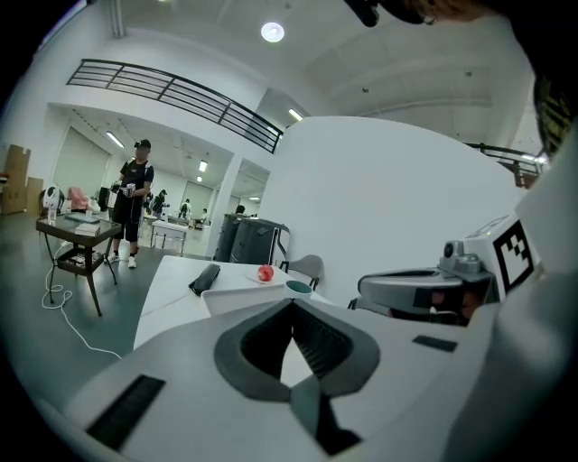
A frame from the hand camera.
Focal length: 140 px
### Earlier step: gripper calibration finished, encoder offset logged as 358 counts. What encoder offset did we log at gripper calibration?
358 counts

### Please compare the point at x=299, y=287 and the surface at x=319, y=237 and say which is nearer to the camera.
The point at x=299, y=287

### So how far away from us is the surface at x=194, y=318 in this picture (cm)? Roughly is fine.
About 28 cm

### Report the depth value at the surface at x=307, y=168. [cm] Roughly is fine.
About 223 cm

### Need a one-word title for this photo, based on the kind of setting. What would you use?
Workspace

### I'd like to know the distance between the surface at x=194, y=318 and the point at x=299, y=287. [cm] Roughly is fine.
About 31 cm

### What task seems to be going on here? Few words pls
Tabletop manipulation with a gripper

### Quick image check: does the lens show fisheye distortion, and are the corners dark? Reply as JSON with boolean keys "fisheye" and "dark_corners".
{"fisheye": true, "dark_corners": true}

